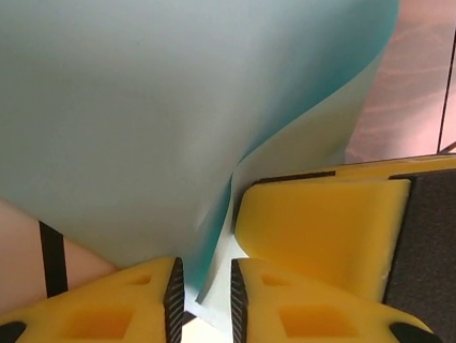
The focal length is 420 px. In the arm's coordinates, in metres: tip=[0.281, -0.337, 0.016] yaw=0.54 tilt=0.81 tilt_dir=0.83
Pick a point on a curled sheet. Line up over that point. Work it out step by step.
Curled sheet: at (92, 33)
Spot straight below the gripper: (185, 263)
Offset right in the picture ≈ -0.021 m
Offset up in the picture ≈ 0.053 m
Picture right, in the arm's axes = (cos(yaw), sin(yaw)) = (cos(0.54), sin(0.54)) = (0.858, 0.514)
Picture up, in the arm's axes = (-sin(yaw), cos(yaw)) = (-0.514, 0.858)
Move = offset right × picture right + offset up × picture up = -0.021 × (0.858, 0.514) + 0.053 × (-0.514, 0.858) = (-0.045, 0.035) m
Target = tip + move = (0.281, -0.337) + (-0.045, 0.035) = (0.236, -0.302) m
Distance to move = √((-0.045)² + 0.035²) = 0.057 m
Already lined up (within 0.02 m)? 0.057 ≥ 0.02, so no
